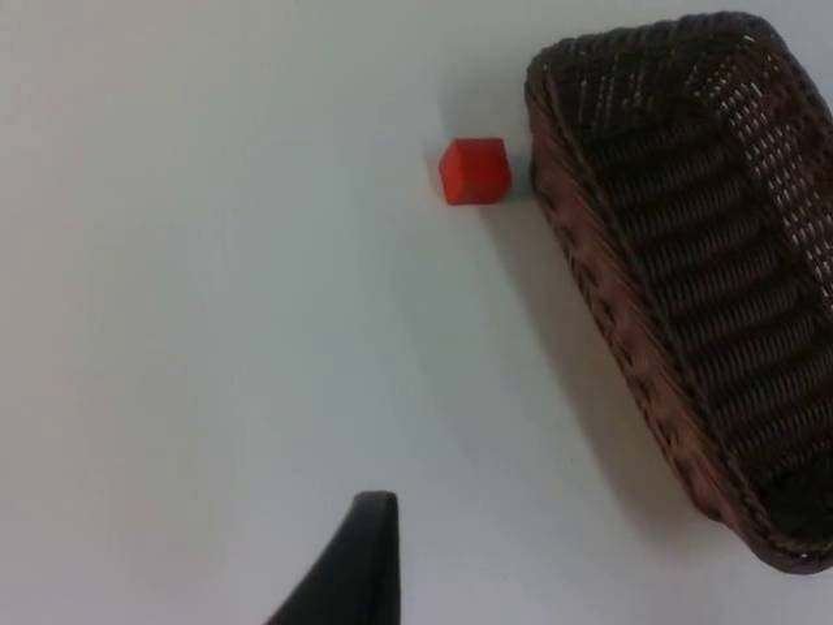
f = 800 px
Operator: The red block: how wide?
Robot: approx. 3.9cm
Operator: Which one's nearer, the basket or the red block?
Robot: the red block
